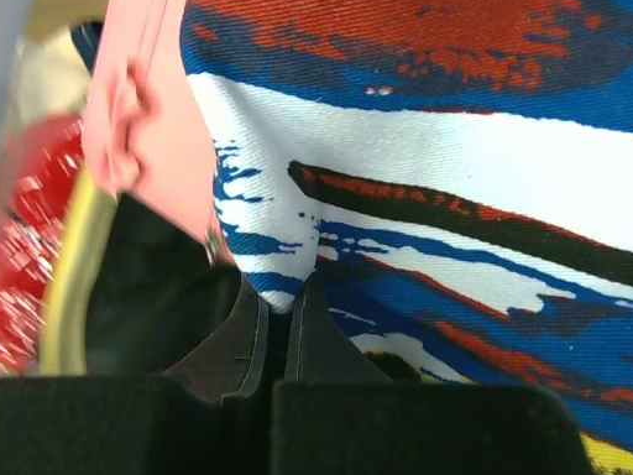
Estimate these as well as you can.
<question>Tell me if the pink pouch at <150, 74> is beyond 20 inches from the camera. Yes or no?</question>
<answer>No.</answer>
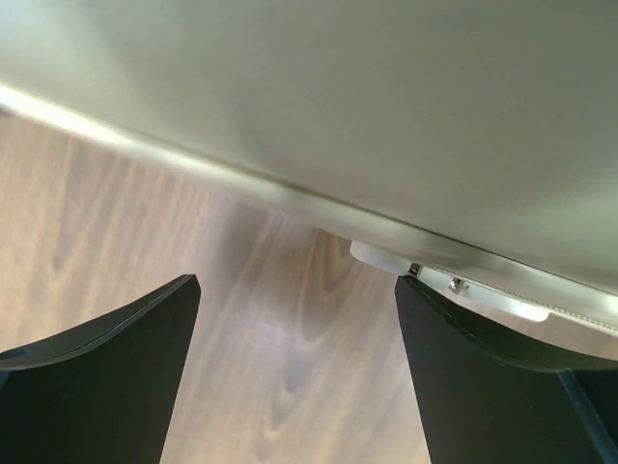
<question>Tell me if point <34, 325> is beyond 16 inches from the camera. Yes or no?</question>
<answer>No.</answer>
